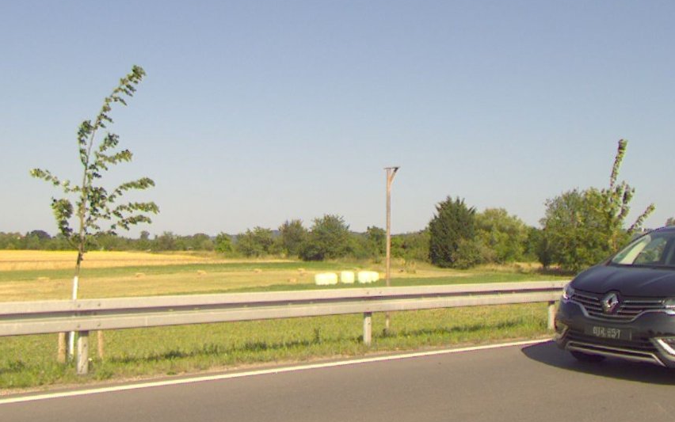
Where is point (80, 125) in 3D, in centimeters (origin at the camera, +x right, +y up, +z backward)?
(-367, 118, -1074)

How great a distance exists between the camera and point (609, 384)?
810 centimetres

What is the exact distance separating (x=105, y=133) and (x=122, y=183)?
36.1 inches

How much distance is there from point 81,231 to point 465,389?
6.73 metres

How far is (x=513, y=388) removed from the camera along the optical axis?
7.57 meters

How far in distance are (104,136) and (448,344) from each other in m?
5.93

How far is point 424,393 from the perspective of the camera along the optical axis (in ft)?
23.6

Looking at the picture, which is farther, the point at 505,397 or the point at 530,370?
the point at 530,370

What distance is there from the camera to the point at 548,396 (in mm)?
7246

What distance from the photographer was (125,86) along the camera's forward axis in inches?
449

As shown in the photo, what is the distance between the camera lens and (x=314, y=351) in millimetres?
9203

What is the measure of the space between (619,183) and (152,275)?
172ft

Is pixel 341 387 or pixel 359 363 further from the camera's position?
pixel 359 363

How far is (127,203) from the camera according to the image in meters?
11.4

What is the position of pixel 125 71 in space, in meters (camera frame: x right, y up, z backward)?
(-3.15, 1.99, -11.29)

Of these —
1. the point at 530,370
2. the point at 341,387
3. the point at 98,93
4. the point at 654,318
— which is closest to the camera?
the point at 341,387

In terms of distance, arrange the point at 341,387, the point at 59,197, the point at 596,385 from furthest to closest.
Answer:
1. the point at 59,197
2. the point at 596,385
3. the point at 341,387

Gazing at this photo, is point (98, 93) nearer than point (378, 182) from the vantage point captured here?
Yes

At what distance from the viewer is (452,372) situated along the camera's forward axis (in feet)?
27.2

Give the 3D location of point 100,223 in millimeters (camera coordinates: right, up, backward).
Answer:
(-3517, -173, -11164)

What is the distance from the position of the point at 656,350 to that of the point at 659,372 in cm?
161

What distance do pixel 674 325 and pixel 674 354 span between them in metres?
1.42

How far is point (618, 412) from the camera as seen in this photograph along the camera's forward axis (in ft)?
22.4
